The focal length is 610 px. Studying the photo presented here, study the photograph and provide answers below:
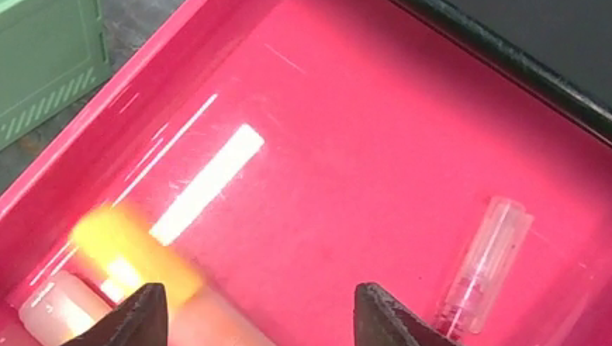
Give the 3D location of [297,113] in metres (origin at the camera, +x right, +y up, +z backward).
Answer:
(-0.003, 0.021, -0.218)

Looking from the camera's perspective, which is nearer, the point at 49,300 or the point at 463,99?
the point at 49,300

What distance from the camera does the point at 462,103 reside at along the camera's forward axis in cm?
21.8

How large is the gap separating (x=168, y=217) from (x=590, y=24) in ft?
0.472

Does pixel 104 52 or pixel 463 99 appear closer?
pixel 463 99

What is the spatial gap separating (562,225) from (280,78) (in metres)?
0.109

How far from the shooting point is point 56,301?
187 millimetres

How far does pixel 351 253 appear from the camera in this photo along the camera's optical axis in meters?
0.206

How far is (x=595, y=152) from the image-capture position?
206mm

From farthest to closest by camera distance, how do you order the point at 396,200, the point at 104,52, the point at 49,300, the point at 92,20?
the point at 104,52 > the point at 92,20 > the point at 396,200 > the point at 49,300

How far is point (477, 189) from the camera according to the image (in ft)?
0.694

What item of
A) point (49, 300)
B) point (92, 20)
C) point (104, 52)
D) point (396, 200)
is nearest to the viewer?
point (49, 300)

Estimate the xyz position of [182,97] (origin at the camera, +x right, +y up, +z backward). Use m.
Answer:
(-0.044, 0.026, -0.214)

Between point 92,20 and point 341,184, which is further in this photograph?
point 92,20

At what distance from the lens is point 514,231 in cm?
20.4

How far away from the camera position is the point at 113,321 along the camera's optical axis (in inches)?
4.38

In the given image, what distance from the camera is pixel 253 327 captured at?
0.198 metres

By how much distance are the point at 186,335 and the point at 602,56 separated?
0.150 meters

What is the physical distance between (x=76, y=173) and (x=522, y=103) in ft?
0.496

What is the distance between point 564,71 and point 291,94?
0.289 ft

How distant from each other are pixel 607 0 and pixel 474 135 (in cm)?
5.5

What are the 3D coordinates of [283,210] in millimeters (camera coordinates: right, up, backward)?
(-8, -13, -210)

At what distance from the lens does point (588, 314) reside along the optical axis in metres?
0.198
